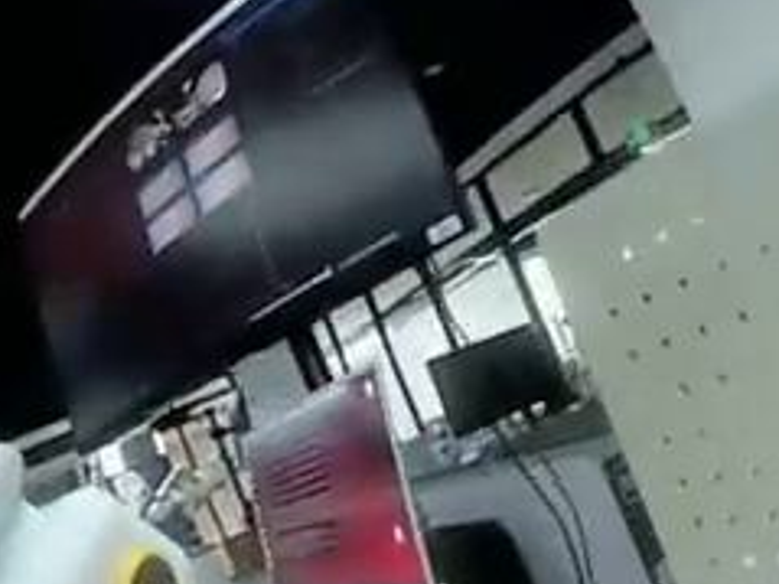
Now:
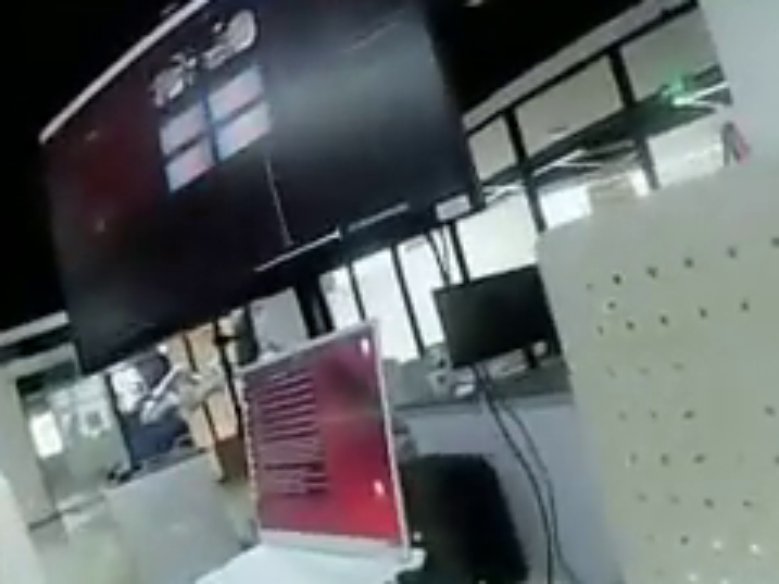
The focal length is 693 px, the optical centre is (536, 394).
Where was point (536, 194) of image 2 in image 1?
[517, 259]
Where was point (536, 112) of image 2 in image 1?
[506, 176]
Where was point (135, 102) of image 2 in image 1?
[111, 169]
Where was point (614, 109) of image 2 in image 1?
[583, 164]
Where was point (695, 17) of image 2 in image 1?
[651, 61]
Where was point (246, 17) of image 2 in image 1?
[216, 70]
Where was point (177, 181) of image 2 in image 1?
[160, 240]
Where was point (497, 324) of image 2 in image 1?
[495, 388]
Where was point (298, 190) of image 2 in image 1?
[284, 234]
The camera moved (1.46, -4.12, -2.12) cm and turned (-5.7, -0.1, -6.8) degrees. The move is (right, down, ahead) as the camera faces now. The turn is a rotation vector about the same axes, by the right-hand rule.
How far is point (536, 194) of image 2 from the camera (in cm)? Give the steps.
Match in image 1: (517, 259)
Lens distortion: small
With the camera's turn undone = (517, 259) rotated by (5.7, 0.1, 6.8) degrees = (538, 185)
Disparity in y = 185 − 194 = -9 px, too small to triangulate
Depth ≈ 486.4 cm
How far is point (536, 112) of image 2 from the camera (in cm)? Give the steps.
Match in image 1: (506, 176)
Lens distortion: too large to triangulate
Depth ≈ 455.4 cm
